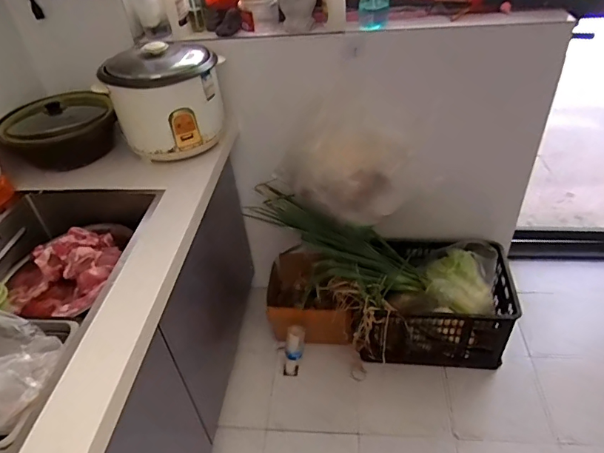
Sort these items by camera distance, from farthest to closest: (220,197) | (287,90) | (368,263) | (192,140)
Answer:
(220,197) → (368,263) → (287,90) → (192,140)

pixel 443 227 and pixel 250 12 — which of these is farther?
pixel 443 227

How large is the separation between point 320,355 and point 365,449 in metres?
0.361

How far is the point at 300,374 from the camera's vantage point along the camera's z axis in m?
1.615

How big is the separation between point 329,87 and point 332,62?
7.2 centimetres

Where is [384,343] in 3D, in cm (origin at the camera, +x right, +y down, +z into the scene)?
(29.0, 41.3, 156.9)

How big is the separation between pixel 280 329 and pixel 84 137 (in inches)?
36.38

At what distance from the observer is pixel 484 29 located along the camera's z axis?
130.6 cm

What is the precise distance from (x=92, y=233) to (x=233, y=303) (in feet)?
2.499

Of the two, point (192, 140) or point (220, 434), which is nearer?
point (192, 140)

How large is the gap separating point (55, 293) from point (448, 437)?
122.4 cm

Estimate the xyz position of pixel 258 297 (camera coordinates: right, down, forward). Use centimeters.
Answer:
(-18.2, 29.7, 187.3)

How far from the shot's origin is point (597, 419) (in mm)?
1417

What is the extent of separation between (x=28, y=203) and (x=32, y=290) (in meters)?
0.279

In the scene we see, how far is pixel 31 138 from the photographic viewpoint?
1.183 m

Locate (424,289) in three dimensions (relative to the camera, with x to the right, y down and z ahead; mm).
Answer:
(435, 225, 1583)

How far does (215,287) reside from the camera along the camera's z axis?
67.88 inches

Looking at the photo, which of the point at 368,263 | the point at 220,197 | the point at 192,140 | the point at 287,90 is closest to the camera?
the point at 192,140

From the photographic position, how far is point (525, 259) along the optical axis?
201.7 cm

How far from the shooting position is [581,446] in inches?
54.72

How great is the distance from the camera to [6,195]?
3.850ft

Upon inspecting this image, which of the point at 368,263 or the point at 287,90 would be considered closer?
the point at 287,90

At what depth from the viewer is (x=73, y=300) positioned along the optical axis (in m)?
1.007
